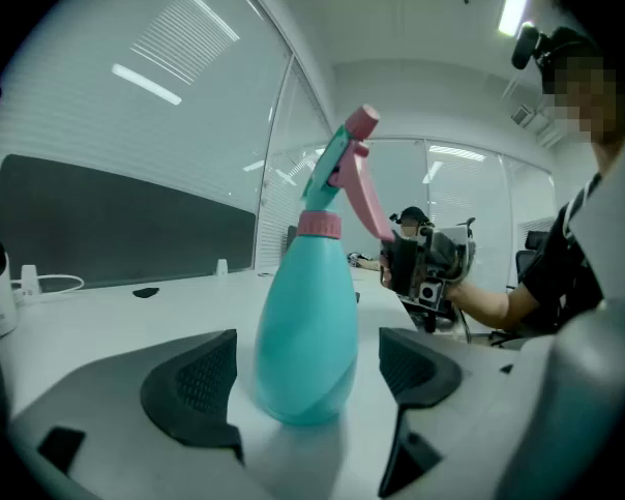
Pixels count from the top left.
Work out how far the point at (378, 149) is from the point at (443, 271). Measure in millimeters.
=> 2035 millimetres
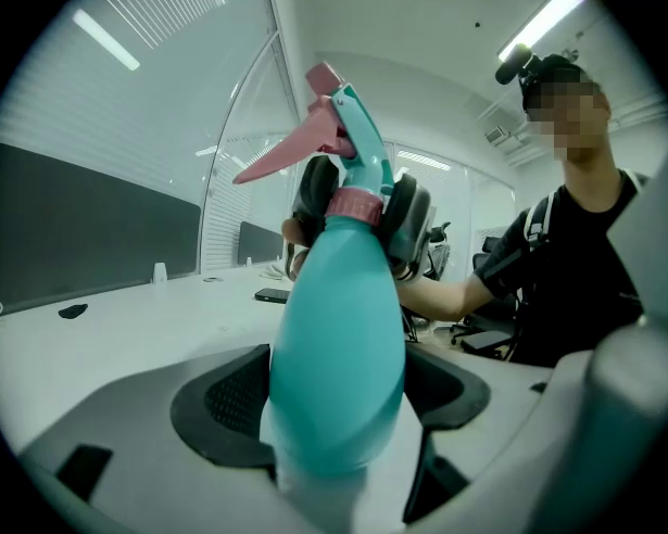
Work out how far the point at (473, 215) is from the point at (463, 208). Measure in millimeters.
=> 214 millimetres
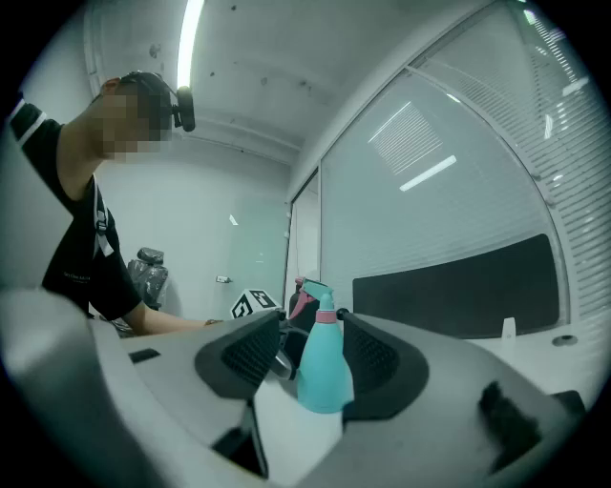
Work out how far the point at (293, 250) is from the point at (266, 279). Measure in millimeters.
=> 557 millimetres
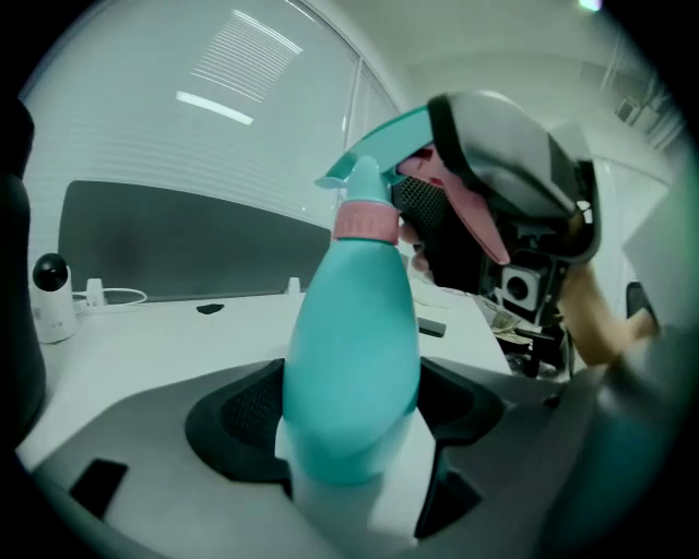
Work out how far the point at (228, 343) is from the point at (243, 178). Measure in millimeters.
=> 461 millimetres
